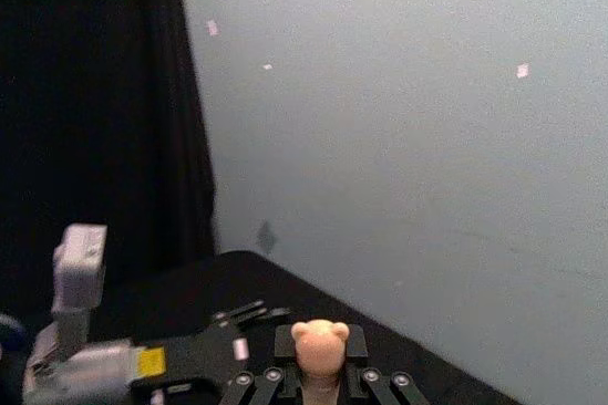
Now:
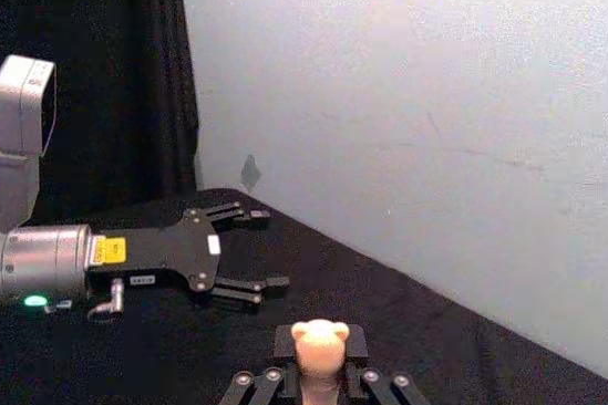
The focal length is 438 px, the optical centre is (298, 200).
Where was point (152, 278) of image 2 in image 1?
[188, 385]
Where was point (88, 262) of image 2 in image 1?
[131, 377]
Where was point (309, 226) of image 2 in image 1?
[325, 292]
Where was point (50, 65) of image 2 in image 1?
[101, 231]
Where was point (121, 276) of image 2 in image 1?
[161, 386]
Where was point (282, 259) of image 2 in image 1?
hidden
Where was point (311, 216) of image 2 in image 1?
[327, 282]
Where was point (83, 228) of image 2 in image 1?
[126, 343]
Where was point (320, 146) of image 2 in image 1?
[332, 219]
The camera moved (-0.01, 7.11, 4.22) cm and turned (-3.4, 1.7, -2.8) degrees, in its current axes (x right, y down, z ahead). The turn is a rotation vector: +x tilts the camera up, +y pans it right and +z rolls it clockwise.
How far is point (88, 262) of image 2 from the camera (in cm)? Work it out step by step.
Match in image 1: (131, 377)
Lens distortion: small
Without the rotation = (131, 377) rotated by (3.4, -1.7, 2.8) degrees = (112, 341)
Disparity in y = 341 - 262 = 79 px
Pixels from centre = 341 - 200 = 141 px
Depth = (focal length · move down - pixels from centre · move ahead) / disparity = (438 · 7.11 - 141 · 4.22) / 79 = (3114.18 - 595.02) / 79 = 2519.16 / 79 = 31.9 cm
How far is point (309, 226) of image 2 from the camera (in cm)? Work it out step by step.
Match in image 1: (325, 292)
Lens distortion: small
Without the rotation = (325, 292) rotated by (3.4, -1.7, 2.8) degrees = (308, 266)
Disparity in y = 266 - 226 = 40 px
Pixels from centre = 266 - 200 = 66 px
Depth = (focal length · move down - pixels from centre · move ahead) / disparity = (438 · 7.11 - 66 · 4.22) / 40 = (3114.18 - 278.52) / 40 = 2835.66 / 40 = 70.9 cm
